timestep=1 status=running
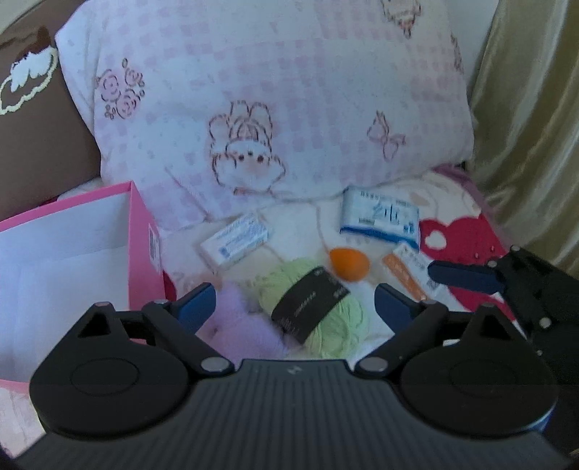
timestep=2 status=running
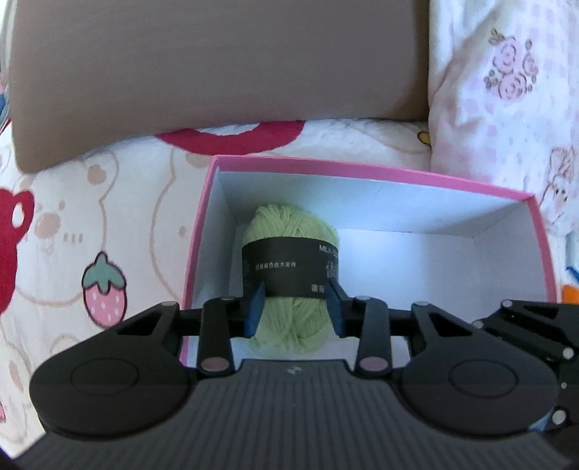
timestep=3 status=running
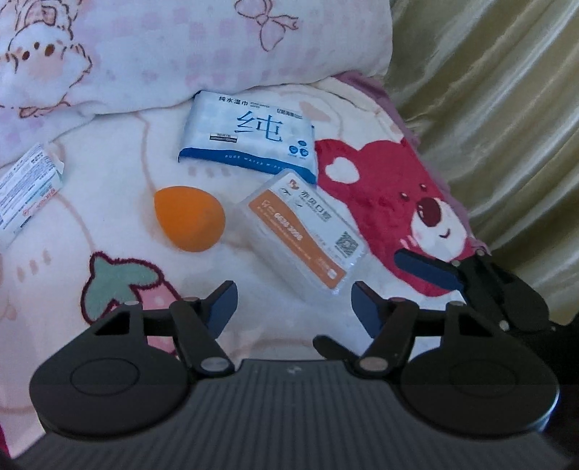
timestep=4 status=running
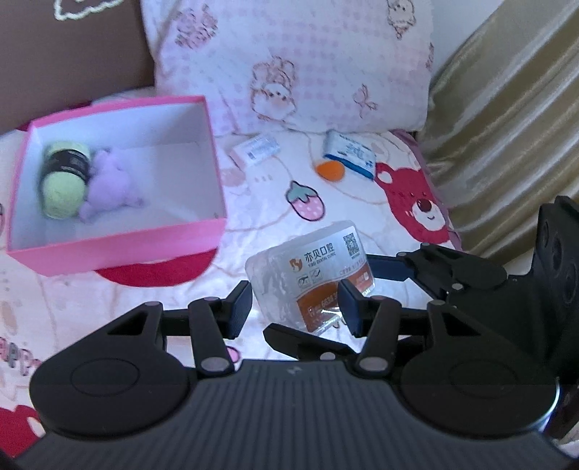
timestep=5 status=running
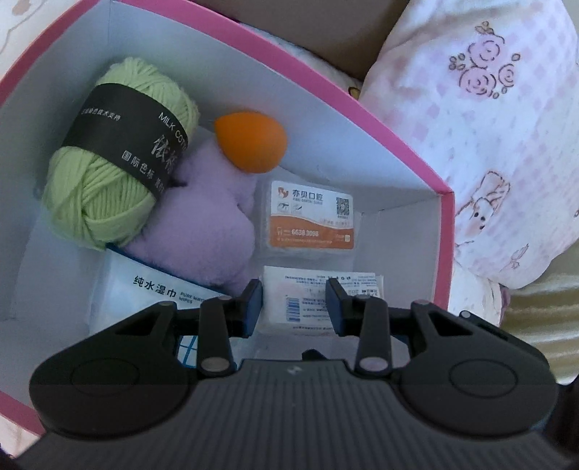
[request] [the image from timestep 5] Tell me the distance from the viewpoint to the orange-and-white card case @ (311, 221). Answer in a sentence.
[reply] I'd estimate 0.208 m.
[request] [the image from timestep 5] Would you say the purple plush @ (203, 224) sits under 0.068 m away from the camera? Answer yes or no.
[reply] no
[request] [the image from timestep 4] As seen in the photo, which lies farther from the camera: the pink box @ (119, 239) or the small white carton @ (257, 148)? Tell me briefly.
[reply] Farther: the small white carton
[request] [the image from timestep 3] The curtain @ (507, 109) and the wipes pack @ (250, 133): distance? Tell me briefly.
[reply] Around 0.555 m.
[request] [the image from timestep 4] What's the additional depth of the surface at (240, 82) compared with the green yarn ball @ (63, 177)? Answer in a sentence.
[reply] That's about 0.144 m.
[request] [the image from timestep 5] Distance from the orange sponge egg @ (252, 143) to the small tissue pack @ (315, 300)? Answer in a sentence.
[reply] I'd say 0.106 m.
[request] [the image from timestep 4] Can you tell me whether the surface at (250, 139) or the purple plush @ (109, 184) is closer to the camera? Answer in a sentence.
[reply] The purple plush @ (109, 184) is closer.
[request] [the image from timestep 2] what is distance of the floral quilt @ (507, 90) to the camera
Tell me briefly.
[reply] Estimated at 0.185 m.
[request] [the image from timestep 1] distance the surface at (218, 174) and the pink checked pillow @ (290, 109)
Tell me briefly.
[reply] ~0.126 m
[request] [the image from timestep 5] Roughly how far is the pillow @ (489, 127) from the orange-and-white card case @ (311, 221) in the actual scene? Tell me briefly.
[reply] Roughly 0.212 m.
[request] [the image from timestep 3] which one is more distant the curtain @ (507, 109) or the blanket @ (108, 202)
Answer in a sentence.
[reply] The farther one is the curtain.
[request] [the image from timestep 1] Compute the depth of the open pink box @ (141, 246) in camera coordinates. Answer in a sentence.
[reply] That's 0.244 m.
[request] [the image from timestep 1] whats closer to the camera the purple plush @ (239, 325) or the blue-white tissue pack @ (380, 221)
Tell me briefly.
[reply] The purple plush, by the look of it.
